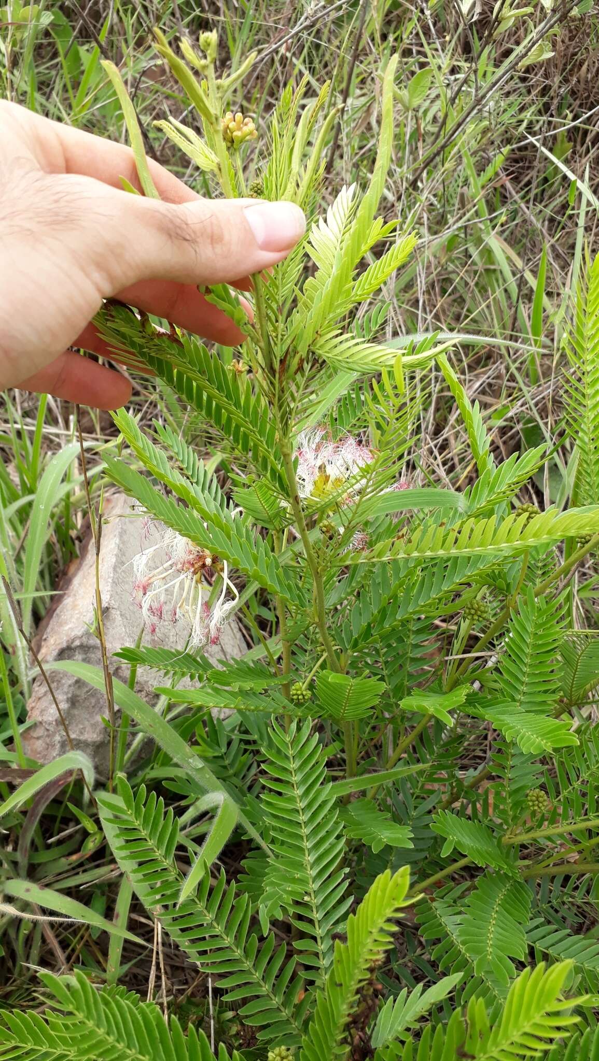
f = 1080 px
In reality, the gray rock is 11.0 cm wide.
